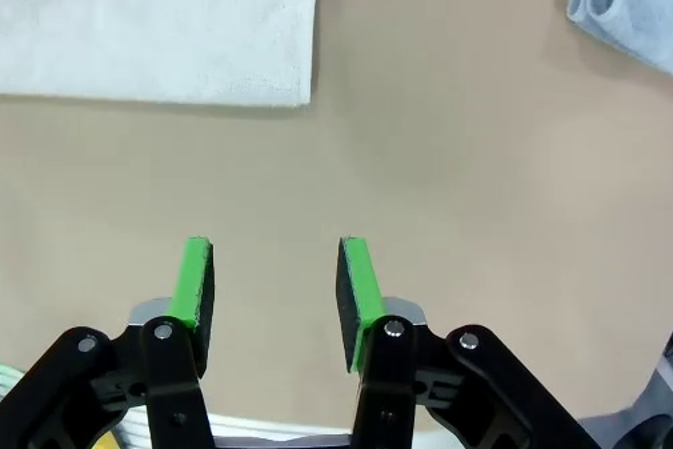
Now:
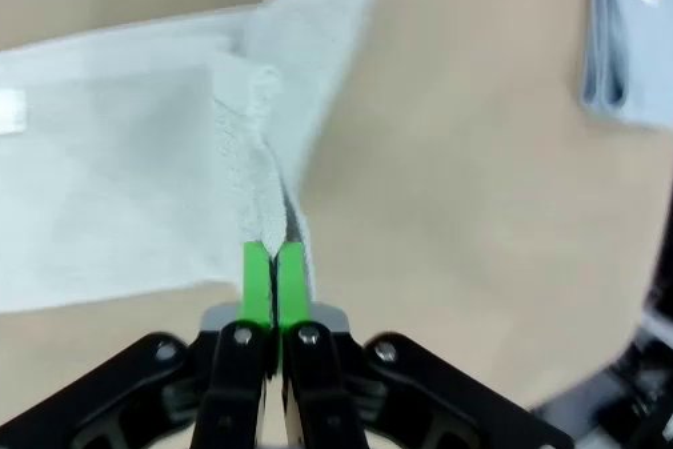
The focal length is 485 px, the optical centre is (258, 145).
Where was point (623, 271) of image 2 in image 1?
[634, 282]
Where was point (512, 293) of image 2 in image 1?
[459, 246]
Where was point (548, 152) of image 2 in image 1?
[515, 66]
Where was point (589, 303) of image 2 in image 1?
[580, 309]
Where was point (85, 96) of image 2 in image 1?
out of view
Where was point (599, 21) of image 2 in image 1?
out of view
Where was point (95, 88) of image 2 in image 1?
out of view
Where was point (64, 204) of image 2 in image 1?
out of view
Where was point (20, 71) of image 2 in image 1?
out of view
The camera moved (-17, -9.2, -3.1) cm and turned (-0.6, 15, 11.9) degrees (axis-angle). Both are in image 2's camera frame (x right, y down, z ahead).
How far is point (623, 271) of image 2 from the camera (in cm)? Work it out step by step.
In image 1: (634, 282)
Lens distortion: too large to triangulate
Estimated depth: about 44.7 cm
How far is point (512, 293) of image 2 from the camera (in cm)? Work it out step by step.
In image 1: (459, 246)
Lens distortion: too large to triangulate
Estimated depth: about 40.2 cm
